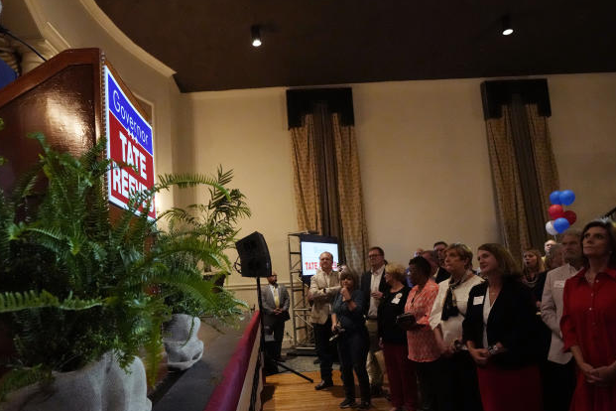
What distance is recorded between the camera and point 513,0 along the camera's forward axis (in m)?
6.37

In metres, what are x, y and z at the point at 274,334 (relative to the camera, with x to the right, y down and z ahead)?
(-0.45, 1.67, 5.51)

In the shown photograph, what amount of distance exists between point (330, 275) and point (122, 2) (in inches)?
168

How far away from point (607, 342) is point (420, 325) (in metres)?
1.37

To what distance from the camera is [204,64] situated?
7070 mm

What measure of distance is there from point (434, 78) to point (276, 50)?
125 inches

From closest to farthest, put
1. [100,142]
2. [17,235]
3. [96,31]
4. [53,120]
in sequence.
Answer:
[17,235]
[100,142]
[53,120]
[96,31]

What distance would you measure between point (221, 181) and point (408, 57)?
7.02m

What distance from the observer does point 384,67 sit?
776 centimetres

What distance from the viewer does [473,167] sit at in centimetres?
819

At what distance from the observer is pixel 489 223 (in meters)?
8.04

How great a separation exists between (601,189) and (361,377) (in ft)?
22.4

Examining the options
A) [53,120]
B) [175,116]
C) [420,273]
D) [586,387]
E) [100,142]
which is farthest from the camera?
[175,116]

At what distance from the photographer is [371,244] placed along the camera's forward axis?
25.1 ft

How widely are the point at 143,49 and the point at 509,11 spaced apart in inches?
206

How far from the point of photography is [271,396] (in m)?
4.35

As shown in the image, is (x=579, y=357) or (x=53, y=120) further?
(x=579, y=357)

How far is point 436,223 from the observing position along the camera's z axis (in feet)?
26.0

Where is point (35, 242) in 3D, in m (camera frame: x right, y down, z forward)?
(-0.45, 0.06, 0.69)

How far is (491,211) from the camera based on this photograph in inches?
318

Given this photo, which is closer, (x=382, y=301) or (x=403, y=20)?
(x=382, y=301)

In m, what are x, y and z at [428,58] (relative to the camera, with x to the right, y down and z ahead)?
(1.94, -2.39, 7.60)

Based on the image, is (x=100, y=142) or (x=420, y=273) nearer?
(x=100, y=142)
